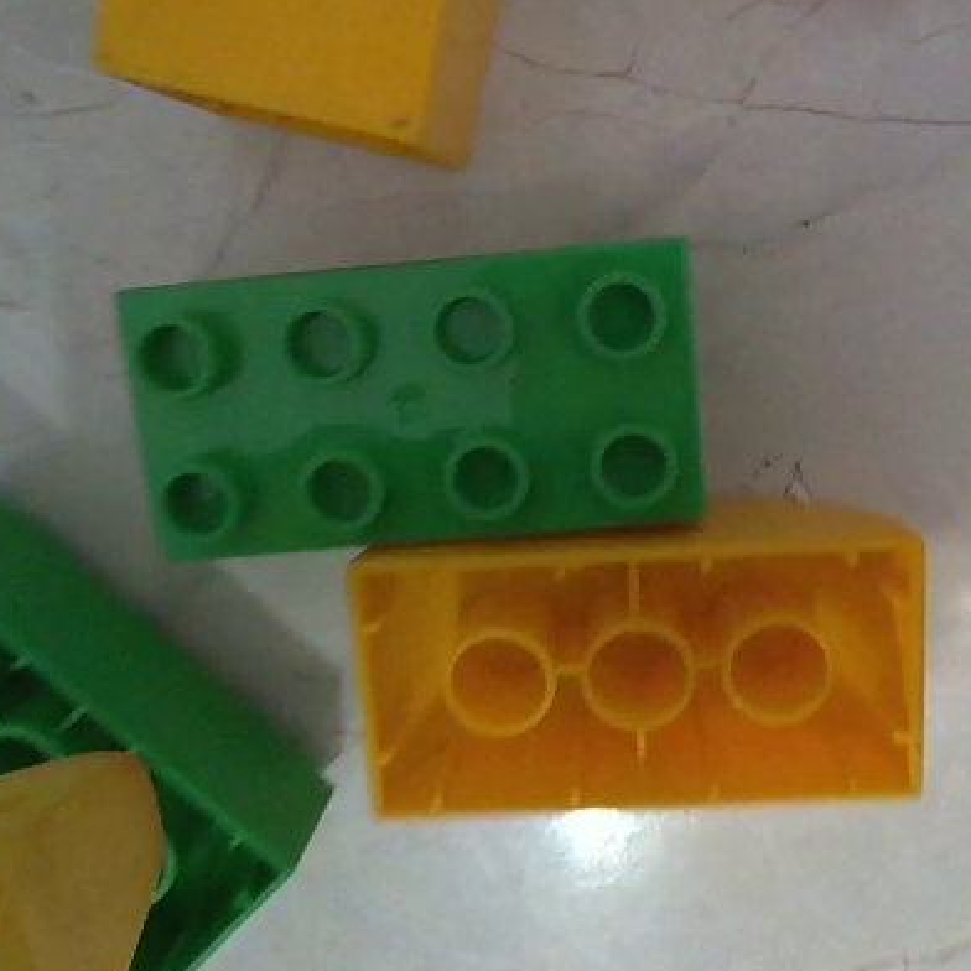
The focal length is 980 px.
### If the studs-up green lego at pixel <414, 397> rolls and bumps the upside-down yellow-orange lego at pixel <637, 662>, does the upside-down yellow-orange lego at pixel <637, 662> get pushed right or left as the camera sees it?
right

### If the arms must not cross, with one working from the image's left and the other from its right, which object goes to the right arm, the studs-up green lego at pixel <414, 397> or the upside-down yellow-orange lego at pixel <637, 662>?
the upside-down yellow-orange lego

